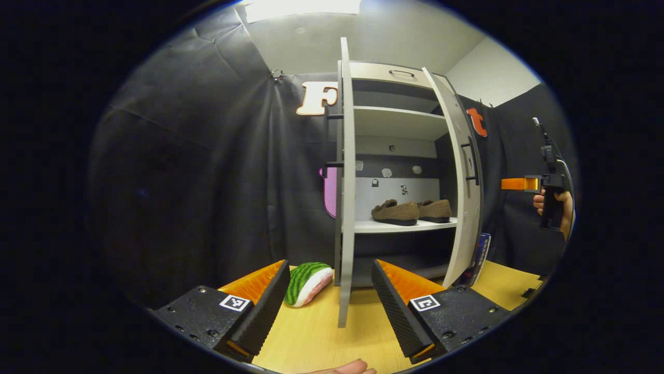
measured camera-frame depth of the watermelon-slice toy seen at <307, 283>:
47.2 cm
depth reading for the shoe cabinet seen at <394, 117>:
54.5 cm
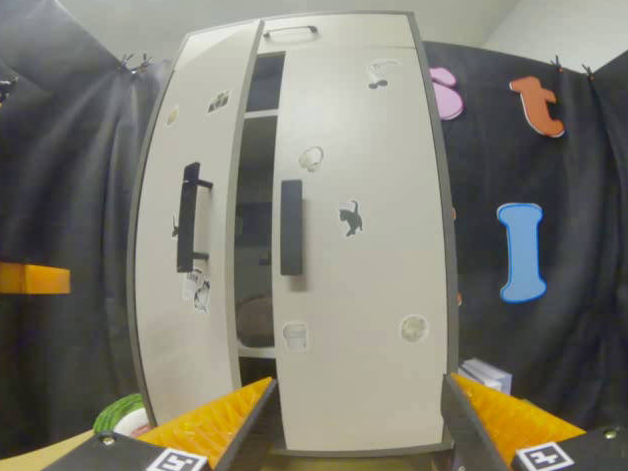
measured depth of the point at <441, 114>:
81.6 cm
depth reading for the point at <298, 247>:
40.4 cm
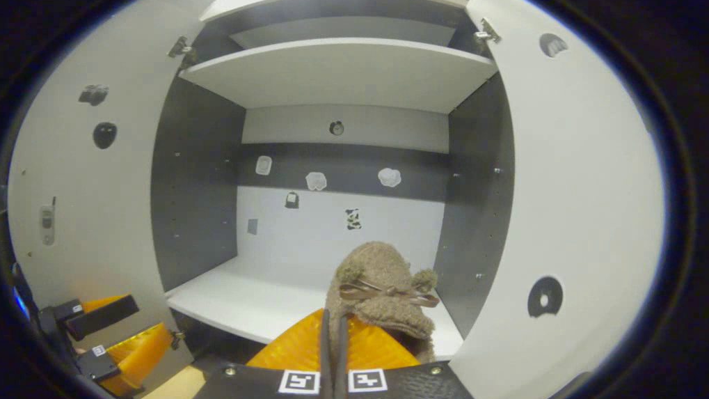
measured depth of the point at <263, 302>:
31.8 cm
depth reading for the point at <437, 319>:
30.7 cm
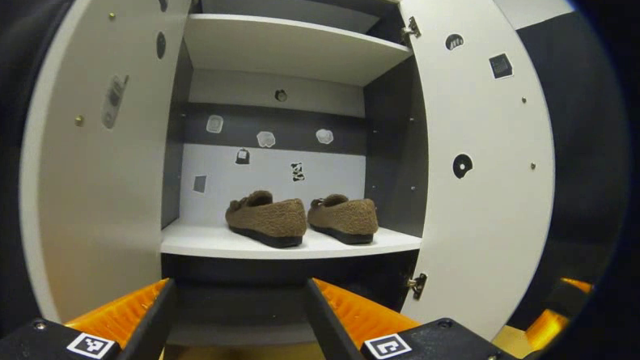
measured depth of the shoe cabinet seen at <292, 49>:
50.3 cm
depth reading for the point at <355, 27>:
61.4 cm
